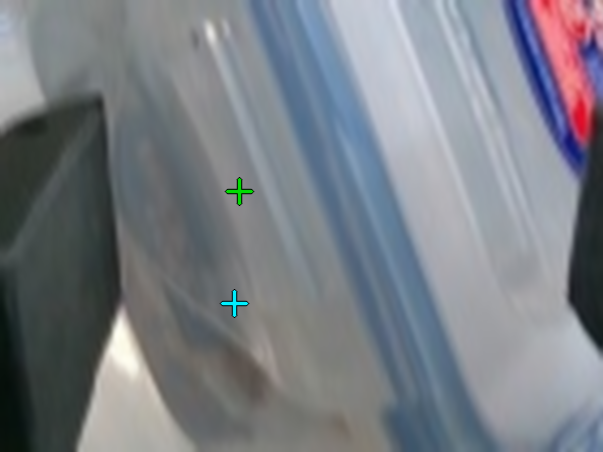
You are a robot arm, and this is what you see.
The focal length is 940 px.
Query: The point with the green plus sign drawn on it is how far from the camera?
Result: 0.101m
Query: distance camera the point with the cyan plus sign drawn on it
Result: 0.108m
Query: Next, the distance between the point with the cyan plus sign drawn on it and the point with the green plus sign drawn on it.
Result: 0.015m
